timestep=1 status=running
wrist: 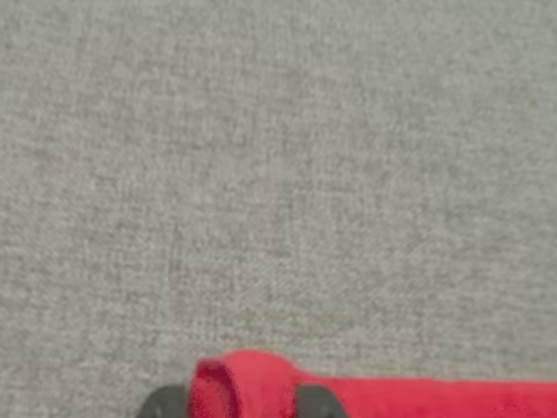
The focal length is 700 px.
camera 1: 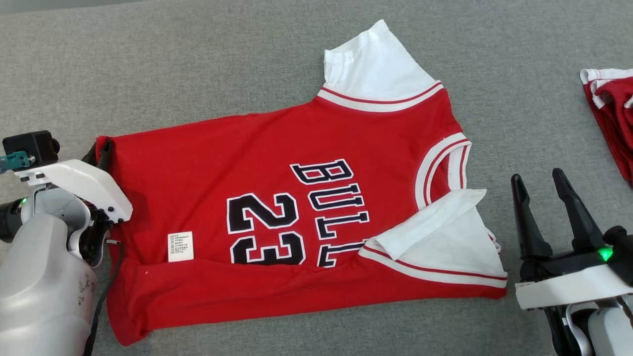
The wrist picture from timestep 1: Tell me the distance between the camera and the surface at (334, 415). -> approx. 9.0cm
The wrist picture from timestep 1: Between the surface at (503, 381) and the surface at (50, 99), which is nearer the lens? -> the surface at (503, 381)
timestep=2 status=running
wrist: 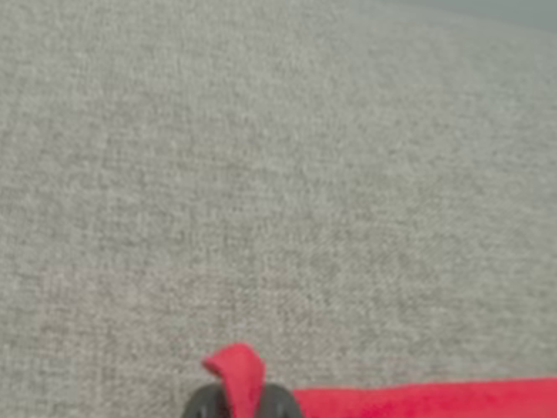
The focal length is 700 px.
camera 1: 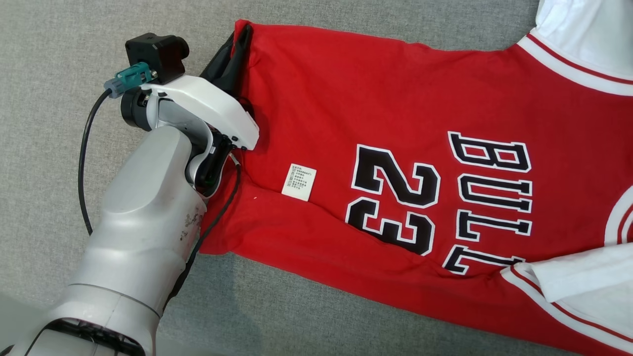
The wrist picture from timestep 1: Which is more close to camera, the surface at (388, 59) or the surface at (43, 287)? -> the surface at (43, 287)
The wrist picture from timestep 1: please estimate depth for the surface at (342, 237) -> approx. 12.8cm
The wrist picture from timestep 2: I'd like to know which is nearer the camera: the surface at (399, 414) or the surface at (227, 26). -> the surface at (399, 414)
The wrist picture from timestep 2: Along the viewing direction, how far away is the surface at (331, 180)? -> approx. 14.9cm
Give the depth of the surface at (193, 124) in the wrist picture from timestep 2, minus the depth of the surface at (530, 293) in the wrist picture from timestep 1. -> 2.4cm
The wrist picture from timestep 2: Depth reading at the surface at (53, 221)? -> approx. 12.1cm
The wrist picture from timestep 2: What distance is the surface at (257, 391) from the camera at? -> approx. 9.8cm
